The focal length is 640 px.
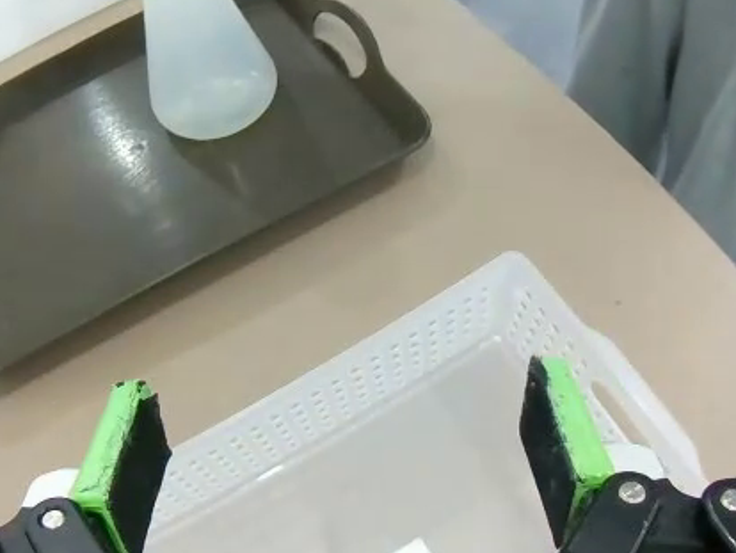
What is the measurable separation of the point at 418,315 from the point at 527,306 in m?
0.064

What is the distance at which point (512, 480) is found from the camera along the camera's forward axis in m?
0.354

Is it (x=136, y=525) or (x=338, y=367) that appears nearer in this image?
(x=136, y=525)

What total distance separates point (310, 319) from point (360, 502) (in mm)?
122

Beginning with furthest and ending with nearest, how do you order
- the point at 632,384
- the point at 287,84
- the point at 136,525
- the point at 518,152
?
the point at 287,84, the point at 518,152, the point at 632,384, the point at 136,525

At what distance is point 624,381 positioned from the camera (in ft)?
0.986

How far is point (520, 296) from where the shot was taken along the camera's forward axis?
348 mm

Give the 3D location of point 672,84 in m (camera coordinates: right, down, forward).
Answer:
(0.388, -0.236, 0.727)

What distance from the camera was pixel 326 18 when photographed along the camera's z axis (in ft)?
1.756

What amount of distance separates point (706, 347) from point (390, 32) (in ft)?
1.188

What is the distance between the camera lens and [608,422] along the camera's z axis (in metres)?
0.320

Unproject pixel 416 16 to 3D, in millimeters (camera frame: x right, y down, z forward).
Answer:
(46, -230, 541)

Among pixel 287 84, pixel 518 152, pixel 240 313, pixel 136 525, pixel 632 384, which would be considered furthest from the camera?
pixel 287 84

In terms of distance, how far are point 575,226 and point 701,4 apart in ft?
1.197

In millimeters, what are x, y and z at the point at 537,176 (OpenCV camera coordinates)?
(124, -71, 453)

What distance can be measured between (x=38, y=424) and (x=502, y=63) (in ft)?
1.475

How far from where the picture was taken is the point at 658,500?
90 millimetres

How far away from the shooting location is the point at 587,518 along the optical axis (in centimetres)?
8.6

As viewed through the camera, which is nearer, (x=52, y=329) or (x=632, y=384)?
(x=632, y=384)

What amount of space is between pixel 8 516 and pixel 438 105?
43.3 centimetres

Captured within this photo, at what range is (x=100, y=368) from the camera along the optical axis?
15.89 inches

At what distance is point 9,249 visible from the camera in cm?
45.1

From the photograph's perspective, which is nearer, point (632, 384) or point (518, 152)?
point (632, 384)
